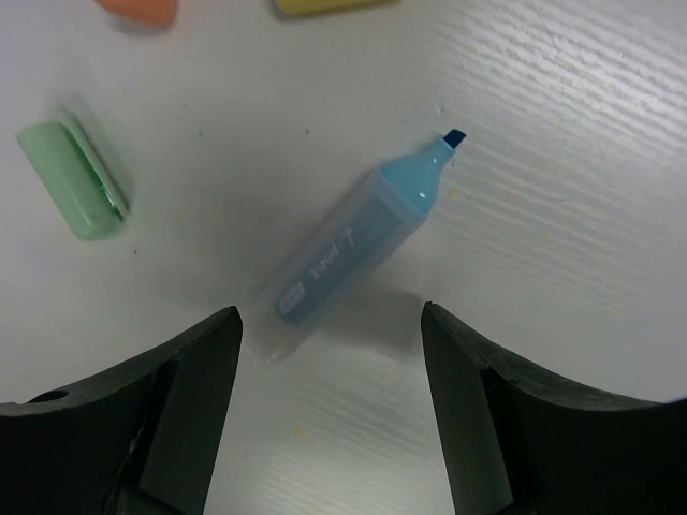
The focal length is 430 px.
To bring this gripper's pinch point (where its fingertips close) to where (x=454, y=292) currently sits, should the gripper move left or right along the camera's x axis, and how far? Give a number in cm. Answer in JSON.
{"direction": "right", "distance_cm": 4.4}

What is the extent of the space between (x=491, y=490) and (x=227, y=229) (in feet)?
0.382

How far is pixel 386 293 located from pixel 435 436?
63mm

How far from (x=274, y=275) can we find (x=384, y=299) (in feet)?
0.137

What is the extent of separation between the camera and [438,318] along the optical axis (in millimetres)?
129

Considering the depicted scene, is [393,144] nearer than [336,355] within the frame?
Yes

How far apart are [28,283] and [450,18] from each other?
186 millimetres

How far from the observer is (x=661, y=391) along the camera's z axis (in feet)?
0.497

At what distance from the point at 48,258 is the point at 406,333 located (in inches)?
5.63

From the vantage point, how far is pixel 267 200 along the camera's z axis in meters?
0.150

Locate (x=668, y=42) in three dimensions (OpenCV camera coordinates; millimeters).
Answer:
(94, -64, 123)

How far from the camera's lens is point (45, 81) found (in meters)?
0.147

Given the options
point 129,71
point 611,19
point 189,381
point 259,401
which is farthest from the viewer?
point 259,401

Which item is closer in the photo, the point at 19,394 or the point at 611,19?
the point at 611,19

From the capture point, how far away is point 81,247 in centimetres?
16.3

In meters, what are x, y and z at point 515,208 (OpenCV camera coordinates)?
(0.057, -0.017, 0.141)

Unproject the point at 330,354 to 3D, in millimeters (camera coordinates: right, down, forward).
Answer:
(-6, 36, 163)

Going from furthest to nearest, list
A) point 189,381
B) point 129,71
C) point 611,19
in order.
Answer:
point 129,71 → point 611,19 → point 189,381

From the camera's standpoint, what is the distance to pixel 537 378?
8.4 centimetres

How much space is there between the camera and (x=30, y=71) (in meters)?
0.147

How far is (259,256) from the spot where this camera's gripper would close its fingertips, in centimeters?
3.4

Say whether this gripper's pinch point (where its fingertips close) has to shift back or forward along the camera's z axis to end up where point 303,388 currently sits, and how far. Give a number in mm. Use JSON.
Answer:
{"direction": "forward", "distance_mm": 20}

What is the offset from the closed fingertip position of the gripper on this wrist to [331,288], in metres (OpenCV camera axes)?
(0.000, -0.010, -0.003)

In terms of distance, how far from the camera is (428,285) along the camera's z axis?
0.151 m

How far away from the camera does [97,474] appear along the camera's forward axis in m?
0.065

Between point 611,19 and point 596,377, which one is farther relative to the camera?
point 596,377

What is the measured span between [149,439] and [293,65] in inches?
4.49
